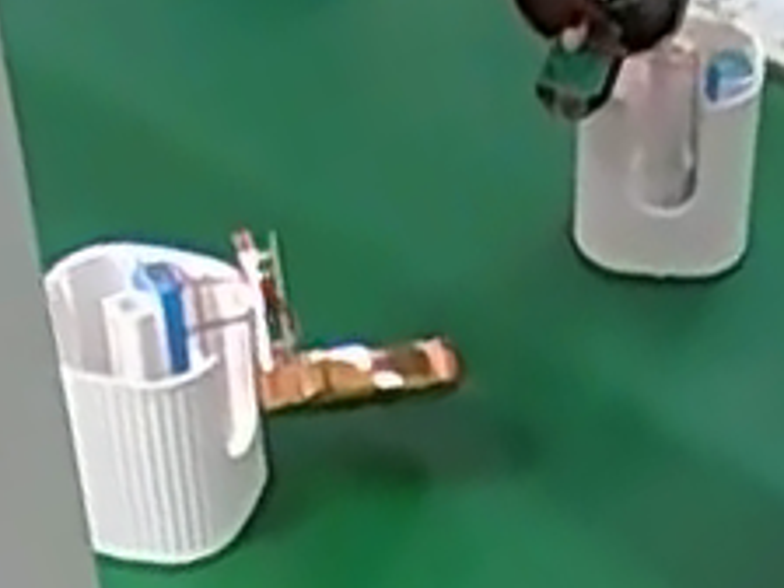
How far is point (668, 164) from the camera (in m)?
0.618
